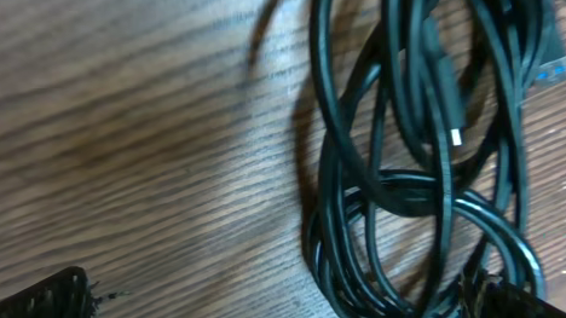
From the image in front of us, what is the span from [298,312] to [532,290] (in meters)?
0.086

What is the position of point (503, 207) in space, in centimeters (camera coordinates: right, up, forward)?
(7.9, -1.7, 14.1)

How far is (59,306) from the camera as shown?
0.083 m

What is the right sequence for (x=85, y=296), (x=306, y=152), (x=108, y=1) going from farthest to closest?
(x=306, y=152)
(x=108, y=1)
(x=85, y=296)

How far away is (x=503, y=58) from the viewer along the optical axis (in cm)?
13.0

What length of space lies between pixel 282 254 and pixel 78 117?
8.8 centimetres

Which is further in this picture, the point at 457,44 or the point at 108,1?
the point at 457,44

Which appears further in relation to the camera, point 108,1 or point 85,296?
point 108,1

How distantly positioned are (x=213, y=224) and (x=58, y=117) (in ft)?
0.208

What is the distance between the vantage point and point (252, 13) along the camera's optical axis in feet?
0.436

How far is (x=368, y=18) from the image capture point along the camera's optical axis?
0.140 m

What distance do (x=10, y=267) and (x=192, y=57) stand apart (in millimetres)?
96

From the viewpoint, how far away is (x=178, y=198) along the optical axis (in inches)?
5.56

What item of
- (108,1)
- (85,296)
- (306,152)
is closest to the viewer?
(85,296)

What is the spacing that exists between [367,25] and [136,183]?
0.099 metres

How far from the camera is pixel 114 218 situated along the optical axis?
0.139 metres

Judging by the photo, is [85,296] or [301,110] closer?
[85,296]

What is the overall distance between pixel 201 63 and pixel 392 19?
6.5cm

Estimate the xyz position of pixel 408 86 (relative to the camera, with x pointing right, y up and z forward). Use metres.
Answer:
(0.034, 0.020, 0.106)

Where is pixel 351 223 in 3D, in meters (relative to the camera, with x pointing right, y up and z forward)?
(0.024, -0.023, 0.140)

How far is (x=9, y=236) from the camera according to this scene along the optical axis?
13.4cm

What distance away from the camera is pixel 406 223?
0.160 m

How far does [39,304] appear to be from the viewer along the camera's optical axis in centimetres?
7.6
